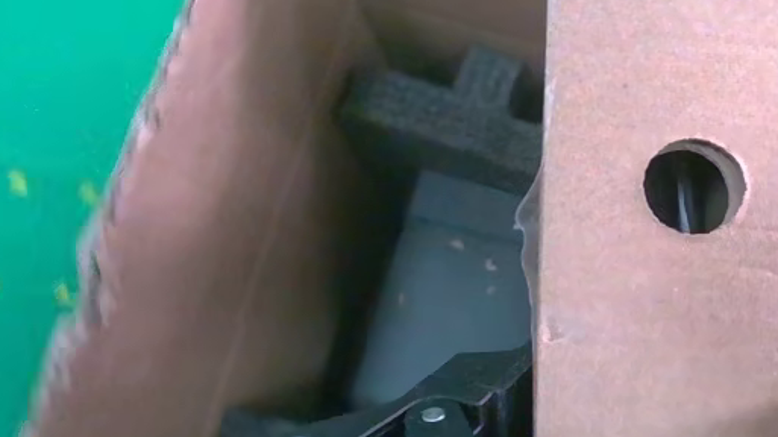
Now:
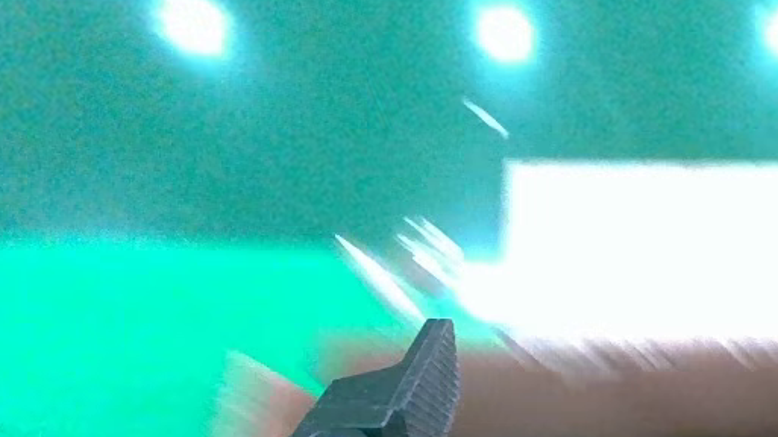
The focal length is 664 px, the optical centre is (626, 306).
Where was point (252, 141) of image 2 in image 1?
out of view
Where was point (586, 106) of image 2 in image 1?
out of view
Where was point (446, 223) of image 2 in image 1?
out of view
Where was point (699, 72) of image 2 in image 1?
out of view
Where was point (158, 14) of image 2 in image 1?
out of view
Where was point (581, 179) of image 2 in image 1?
out of view
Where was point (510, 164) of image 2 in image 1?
out of view
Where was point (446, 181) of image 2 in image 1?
out of view
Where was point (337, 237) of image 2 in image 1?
out of view
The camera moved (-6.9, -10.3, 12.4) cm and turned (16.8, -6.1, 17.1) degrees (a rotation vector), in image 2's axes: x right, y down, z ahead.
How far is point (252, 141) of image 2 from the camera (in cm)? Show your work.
Same point in image 1: out of view, so can't triangulate
Estimated depth ≈ 57.3 cm
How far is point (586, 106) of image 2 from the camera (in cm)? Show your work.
Same point in image 1: out of view, so can't triangulate
Estimated depth ≈ 57.3 cm
